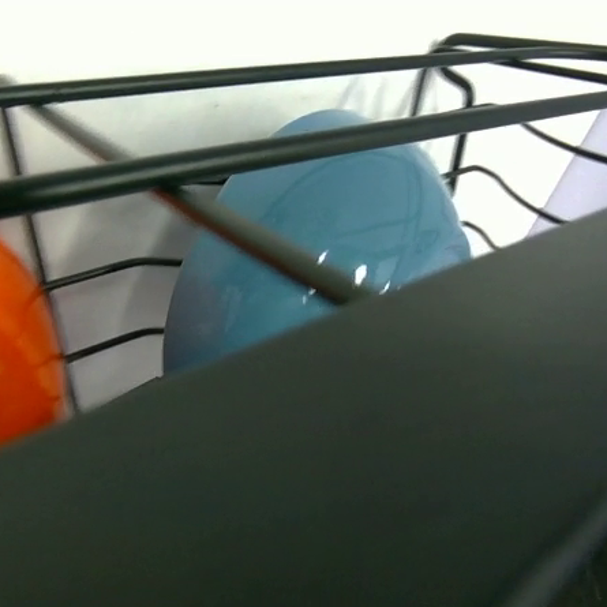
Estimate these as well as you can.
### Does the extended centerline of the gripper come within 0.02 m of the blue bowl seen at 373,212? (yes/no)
No.

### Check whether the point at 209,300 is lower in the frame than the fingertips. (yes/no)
No.

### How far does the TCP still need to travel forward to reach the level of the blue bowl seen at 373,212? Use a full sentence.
To be level with the blue bowl seen at 373,212, the gripper must still advance 0.022 m.

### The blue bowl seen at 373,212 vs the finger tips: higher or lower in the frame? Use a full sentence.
The blue bowl seen at 373,212 is higher in the frame.

